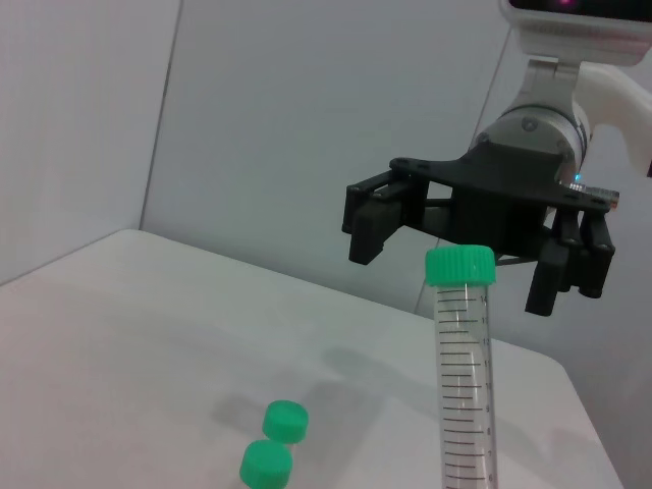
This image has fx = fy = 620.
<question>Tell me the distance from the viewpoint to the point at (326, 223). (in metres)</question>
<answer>About 0.803 metres from the camera.</answer>
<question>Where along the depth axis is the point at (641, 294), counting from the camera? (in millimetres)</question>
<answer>About 770 millimetres from the camera.</answer>
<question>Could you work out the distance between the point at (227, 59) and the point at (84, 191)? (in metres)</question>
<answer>~0.242 metres</answer>
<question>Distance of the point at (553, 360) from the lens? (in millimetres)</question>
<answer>I'd estimate 761 millimetres.</answer>
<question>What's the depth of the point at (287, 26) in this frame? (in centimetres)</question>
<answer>75.1 centimetres.</answer>
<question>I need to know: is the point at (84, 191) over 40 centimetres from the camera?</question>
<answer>Yes.</answer>
